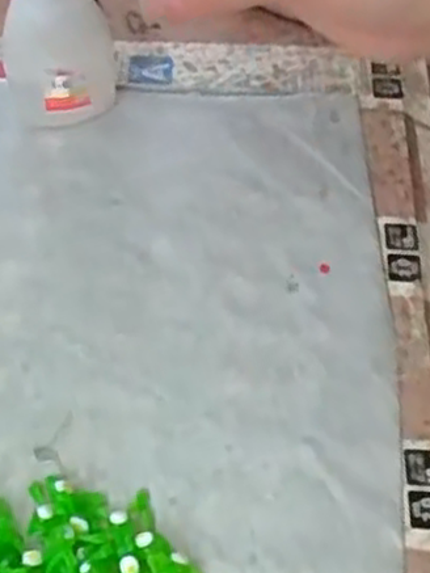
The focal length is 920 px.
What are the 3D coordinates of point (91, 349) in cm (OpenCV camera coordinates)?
(-4.5, 2.3, 33.5)

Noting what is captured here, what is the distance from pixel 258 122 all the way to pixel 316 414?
0.451 ft

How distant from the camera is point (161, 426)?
31.9 cm

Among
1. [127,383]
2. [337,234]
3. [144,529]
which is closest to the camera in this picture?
[144,529]

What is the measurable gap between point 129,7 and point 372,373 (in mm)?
221

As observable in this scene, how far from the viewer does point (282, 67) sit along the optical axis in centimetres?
41.8

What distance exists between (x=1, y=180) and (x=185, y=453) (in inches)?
5.77

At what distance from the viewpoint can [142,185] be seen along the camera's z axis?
1.242 feet

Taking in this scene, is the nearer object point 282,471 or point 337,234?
point 282,471

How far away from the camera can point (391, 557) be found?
295mm

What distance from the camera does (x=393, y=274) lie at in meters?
0.357

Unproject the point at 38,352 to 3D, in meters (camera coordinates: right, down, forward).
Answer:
(-0.064, 0.024, 0.333)

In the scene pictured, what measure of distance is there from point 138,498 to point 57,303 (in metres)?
0.083

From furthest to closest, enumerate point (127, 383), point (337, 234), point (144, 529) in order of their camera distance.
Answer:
1. point (337, 234)
2. point (127, 383)
3. point (144, 529)

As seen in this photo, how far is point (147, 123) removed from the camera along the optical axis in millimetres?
399

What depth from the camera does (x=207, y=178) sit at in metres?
0.378

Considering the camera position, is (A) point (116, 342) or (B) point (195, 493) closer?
(B) point (195, 493)

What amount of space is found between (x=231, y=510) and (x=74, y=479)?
0.053 meters

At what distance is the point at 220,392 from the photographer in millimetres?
326

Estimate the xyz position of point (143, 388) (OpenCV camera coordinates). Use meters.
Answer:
(-0.026, 0.036, 0.327)

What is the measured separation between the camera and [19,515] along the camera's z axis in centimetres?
29.7

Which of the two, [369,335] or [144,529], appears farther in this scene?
[369,335]

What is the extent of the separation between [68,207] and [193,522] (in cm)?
14.1
